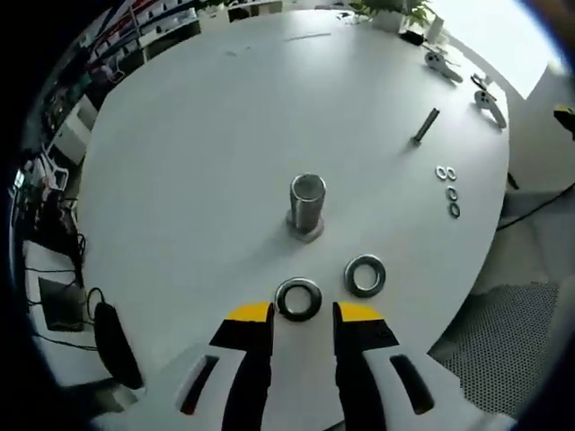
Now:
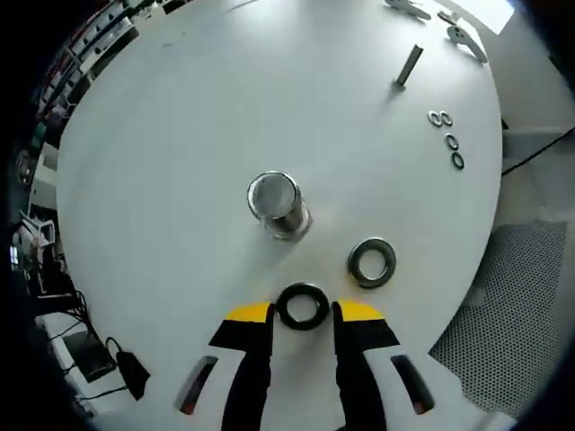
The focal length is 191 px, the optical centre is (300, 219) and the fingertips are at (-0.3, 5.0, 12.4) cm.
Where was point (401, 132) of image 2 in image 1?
[408, 179]
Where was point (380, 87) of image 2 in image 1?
[400, 140]
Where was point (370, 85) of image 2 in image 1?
[392, 137]
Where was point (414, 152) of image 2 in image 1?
[417, 196]
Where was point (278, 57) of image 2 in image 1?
[323, 95]
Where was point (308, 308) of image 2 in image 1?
[303, 301]
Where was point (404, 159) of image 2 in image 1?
[407, 200]
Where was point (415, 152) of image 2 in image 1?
[417, 196]
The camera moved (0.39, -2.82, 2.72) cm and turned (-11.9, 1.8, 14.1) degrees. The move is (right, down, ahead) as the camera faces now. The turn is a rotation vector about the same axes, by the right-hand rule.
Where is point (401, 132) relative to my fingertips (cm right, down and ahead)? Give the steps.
Match in image 1: (408, 179)
Lens distortion: too large to triangulate
Estimated depth ≈ 13.7 cm
Right of the camera ≈ 8.7 cm
Down from the camera ≈ -7.6 cm
Offset = (right, down, depth) − fingertips = (8.7, -7.6, 13.7) − (-0.3, 5.0, 12.4) = (9.0, -12.6, 1.3) cm
Between the fingers? no
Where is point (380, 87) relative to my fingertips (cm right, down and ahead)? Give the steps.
Match in image 1: (400, 140)
Lens distortion: too large to triangulate
Estimated depth ≈ 14.4 cm
Right of the camera ≈ 7.9 cm
Down from the camera ≈ -13.1 cm
Offset = (right, down, depth) − fingertips = (7.9, -13.1, 14.4) − (-0.3, 5.0, 12.4) = (8.2, -18.1, 2.0) cm
Between the fingers? no
